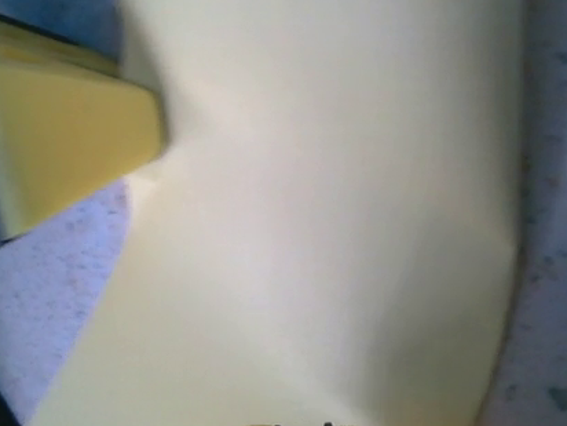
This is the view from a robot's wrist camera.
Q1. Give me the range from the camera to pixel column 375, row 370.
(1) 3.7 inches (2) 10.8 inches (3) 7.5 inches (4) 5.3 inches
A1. 1

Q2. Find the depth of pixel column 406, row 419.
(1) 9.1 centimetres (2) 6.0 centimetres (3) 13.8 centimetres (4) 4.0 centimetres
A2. 1

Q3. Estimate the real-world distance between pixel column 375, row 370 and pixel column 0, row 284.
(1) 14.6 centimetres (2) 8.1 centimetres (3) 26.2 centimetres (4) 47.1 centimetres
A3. 3

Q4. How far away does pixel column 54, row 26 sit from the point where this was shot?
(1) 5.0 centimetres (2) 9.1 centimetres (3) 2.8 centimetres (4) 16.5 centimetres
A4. 4

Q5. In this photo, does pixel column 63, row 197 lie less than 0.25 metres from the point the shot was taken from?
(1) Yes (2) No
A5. 1

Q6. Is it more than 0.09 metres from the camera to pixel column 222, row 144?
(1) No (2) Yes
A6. 2

